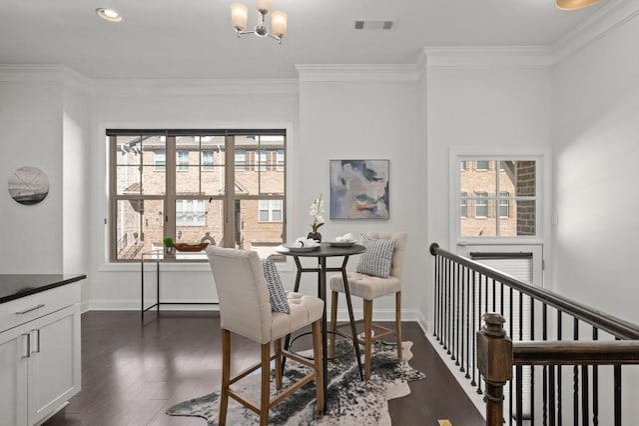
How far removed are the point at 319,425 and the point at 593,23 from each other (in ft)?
12.9

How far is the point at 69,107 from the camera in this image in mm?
4445

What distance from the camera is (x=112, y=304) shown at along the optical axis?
188 inches

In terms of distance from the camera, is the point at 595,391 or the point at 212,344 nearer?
the point at 595,391

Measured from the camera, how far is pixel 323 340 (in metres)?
2.49

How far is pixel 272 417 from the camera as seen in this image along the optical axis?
231 cm

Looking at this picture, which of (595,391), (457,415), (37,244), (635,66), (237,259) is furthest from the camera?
(37,244)

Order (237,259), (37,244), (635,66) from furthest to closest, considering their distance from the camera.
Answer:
(37,244), (635,66), (237,259)

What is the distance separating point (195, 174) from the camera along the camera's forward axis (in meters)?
4.94

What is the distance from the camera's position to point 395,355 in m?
3.25

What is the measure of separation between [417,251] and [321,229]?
1.14 metres

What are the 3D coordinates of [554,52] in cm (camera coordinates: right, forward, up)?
(242, 382, 165)

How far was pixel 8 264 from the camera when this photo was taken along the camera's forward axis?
4.37m

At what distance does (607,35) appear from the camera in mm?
3146

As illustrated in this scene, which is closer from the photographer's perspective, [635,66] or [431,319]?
[635,66]

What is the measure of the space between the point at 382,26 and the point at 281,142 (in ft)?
6.53

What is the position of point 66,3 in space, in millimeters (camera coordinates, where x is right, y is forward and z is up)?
(-2061, 3031, 1704)

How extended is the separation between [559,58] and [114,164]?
5352 millimetres

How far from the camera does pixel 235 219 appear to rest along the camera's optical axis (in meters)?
4.94

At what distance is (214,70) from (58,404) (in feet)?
11.8

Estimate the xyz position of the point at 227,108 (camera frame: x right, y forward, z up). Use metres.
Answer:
(-1.19, 4.79, 1.34)

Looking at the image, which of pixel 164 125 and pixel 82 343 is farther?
pixel 164 125

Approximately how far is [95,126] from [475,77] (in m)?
4.63
